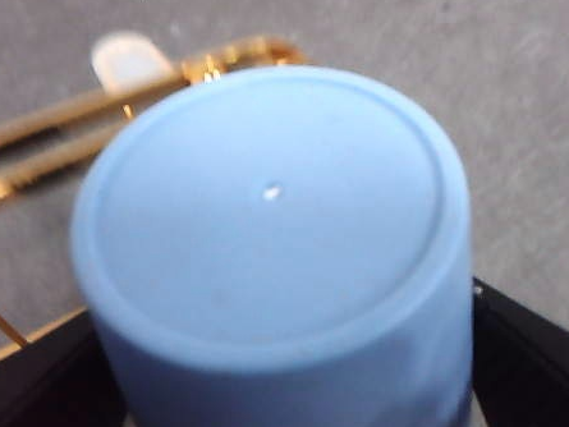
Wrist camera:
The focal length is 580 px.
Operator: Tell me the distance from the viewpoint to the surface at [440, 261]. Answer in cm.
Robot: 7.5 centimeters
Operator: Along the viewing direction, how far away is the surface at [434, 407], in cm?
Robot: 8.6 centimeters
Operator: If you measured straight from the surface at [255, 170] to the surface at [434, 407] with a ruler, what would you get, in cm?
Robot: 4.3 centimeters
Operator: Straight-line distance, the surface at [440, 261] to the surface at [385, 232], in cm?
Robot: 0.8 centimeters
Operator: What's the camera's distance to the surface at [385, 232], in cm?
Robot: 7.8 centimeters
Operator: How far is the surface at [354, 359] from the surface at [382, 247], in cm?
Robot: 1.5 centimeters
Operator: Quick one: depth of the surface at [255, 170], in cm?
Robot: 8.7 centimeters
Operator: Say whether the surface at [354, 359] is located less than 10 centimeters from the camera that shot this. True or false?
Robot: true
